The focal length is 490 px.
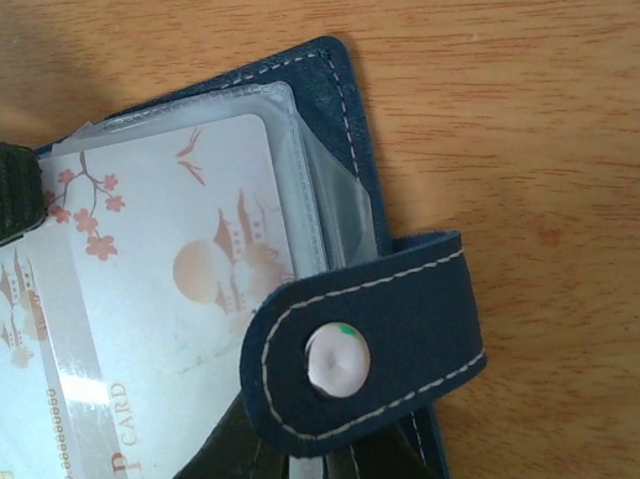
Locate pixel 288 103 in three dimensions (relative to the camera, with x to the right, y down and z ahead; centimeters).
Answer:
(-0.6, -2.6, 9.1)

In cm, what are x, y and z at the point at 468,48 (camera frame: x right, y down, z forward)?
(2.6, -3.4, 8.4)

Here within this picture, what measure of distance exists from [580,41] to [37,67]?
124mm

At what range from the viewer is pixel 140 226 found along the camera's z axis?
0.10m

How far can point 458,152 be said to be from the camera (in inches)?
3.44

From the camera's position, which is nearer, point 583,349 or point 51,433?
point 583,349

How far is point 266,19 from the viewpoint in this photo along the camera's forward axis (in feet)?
0.32

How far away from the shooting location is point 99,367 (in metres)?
0.10

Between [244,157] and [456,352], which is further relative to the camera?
[244,157]

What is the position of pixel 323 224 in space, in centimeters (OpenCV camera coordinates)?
(0.1, -0.3, 9.0)

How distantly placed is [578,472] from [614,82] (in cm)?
6.6

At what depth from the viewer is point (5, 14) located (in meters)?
0.12

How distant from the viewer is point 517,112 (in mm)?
83

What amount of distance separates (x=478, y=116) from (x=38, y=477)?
0.12 metres

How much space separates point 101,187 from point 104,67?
0.111ft

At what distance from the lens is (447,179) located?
89 millimetres

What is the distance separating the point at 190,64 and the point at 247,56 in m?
0.01

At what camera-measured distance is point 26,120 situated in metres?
0.12

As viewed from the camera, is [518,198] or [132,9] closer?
[518,198]

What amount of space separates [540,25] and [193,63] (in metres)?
0.07

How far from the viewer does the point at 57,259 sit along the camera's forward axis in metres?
0.10
